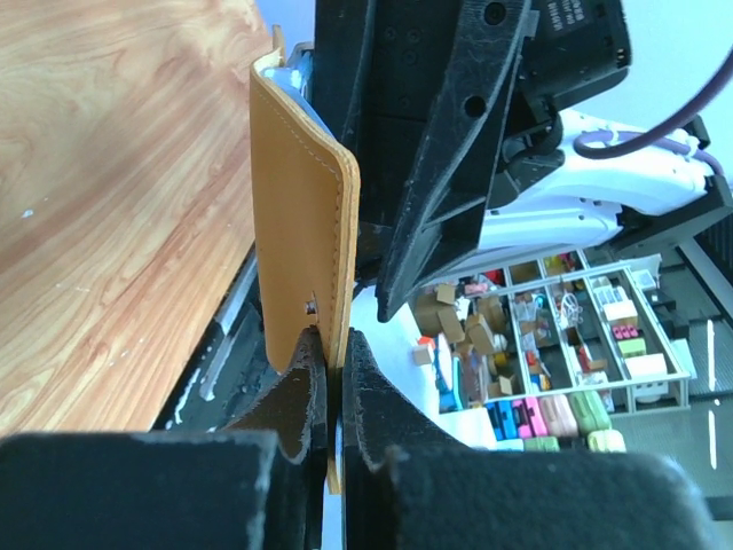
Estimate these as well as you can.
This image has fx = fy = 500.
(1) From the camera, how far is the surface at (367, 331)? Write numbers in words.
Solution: seventy-one centimetres
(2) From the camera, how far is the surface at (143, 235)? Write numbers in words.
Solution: thirty-three centimetres
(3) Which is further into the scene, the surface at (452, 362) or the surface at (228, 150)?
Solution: the surface at (452, 362)
